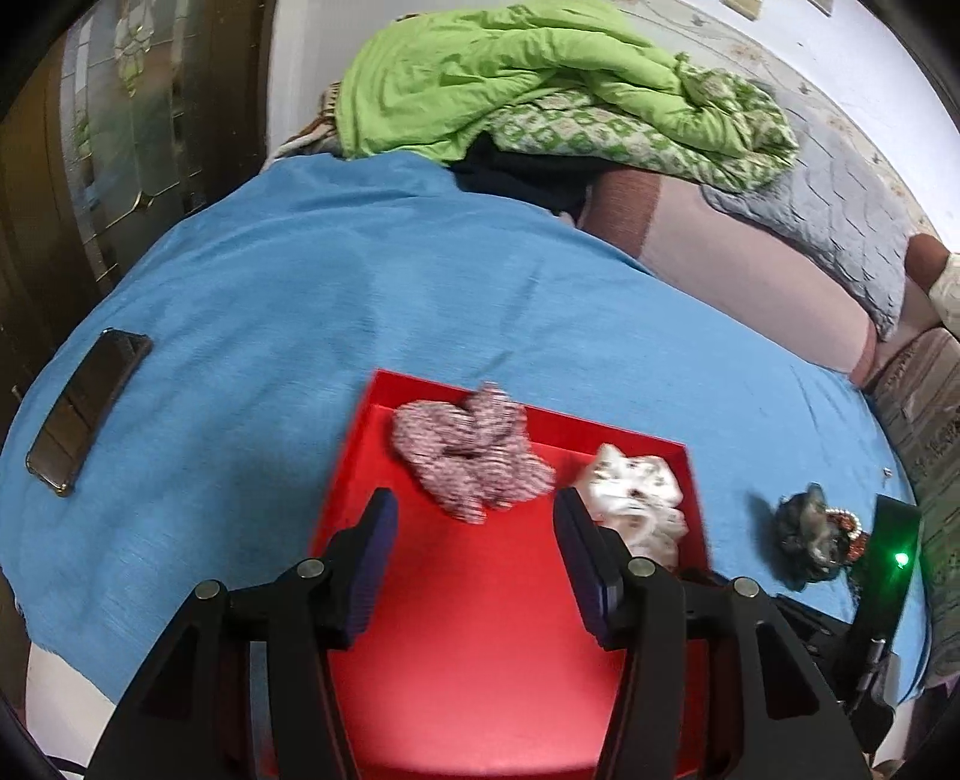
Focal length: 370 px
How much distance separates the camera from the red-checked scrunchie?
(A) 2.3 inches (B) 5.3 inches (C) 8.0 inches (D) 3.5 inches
C
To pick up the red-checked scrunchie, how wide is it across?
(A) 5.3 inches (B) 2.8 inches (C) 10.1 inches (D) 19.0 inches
B
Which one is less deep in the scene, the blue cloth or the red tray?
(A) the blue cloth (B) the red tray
B
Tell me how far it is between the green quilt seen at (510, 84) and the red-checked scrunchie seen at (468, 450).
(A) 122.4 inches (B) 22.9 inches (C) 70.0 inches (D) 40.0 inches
B
